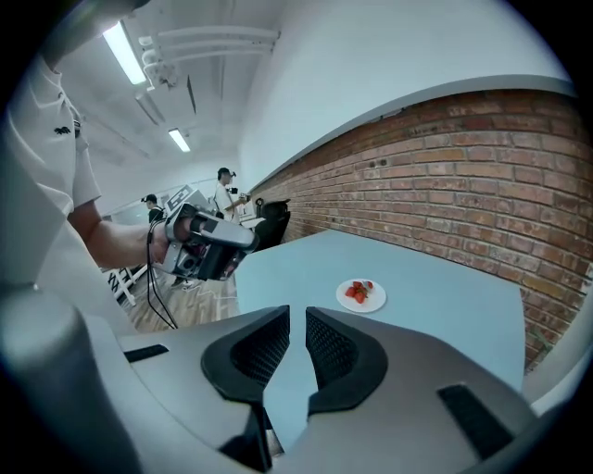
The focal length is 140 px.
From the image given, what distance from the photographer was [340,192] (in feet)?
3.142

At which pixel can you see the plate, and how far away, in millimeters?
(362, 294), 372 millimeters

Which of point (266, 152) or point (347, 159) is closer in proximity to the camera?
point (347, 159)

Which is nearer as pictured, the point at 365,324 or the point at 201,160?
the point at 365,324

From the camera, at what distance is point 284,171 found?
166.6 cm

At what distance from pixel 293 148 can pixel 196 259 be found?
3.957 feet

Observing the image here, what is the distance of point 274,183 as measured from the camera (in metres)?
2.112

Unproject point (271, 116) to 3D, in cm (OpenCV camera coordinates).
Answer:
(-31.0, -136.9, 128.5)

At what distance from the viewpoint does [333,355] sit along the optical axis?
0.071 metres

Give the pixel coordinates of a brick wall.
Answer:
[446, 184]

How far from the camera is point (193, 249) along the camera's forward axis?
19.2 cm

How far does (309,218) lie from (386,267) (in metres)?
1.028

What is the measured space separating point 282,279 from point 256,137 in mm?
2291

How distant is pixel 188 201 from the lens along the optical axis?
18.7cm

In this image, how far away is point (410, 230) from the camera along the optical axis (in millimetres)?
579

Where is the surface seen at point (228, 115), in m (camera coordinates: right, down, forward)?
(-1.499, -2.611, 2.258)

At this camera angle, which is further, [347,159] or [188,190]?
[347,159]

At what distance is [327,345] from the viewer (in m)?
0.077

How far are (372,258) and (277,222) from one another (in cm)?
86.2
